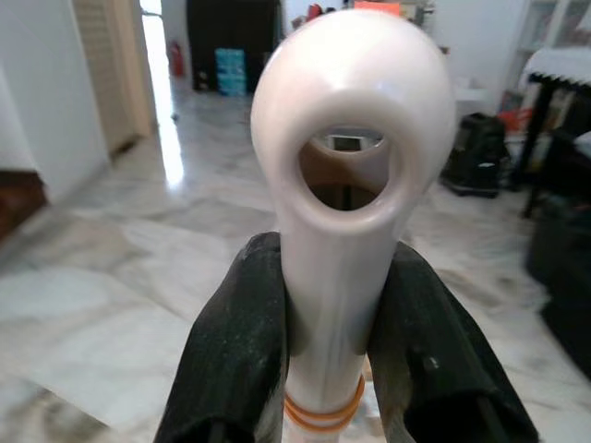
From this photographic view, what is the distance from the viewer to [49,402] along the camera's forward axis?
85.8 centimetres

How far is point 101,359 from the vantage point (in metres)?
0.949

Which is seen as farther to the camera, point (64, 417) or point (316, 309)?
point (64, 417)

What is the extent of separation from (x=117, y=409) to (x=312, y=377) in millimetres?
957

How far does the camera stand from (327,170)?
67 millimetres

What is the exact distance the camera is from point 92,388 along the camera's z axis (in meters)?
0.888

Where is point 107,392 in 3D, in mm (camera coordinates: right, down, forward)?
(-447, 411, 881)

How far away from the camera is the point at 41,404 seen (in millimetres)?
856

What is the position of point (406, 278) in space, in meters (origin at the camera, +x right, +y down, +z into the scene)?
(0.023, 0.012, 0.078)

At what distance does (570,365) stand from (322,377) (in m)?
1.177

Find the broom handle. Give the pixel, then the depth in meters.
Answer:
(345,184), 0.067 meters

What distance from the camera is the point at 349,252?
2.48 inches

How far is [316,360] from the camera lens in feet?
0.265

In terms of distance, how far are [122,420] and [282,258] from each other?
0.963 m

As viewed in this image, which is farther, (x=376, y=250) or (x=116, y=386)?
(x=116, y=386)

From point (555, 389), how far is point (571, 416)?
0.065 meters

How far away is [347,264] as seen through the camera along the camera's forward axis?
0.065 m

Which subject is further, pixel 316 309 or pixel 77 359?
pixel 77 359
